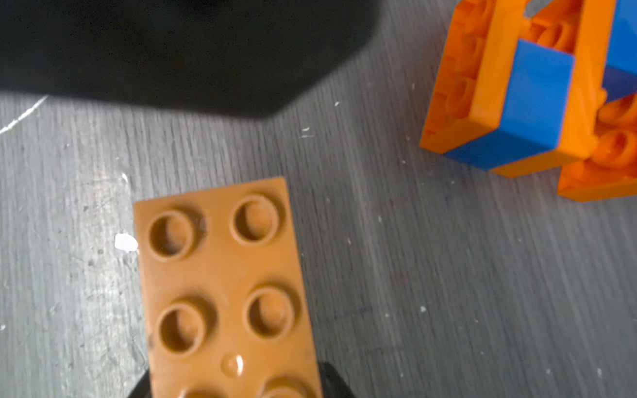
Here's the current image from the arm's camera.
Say the depth of the spot at (616, 231).
1) 155 millimetres
2) 86 millimetres
1
Estimate depth: the spot at (21, 250).
1) 110 millimetres
2) 58 millimetres
1
What's the straight distance from the spot at (577, 128) over to the spot at (297, 162)?
1) 55 millimetres
2) 90 millimetres
2
What's the z-distance of the spot at (577, 128) from the camera?
1) 491 millimetres
2) 122 millimetres
3) 244 millimetres
2
How much distance separates the camera from the spot at (297, 162)?
1) 65 millimetres
2) 284 millimetres
3) 136 millimetres
4) 595 millimetres
3
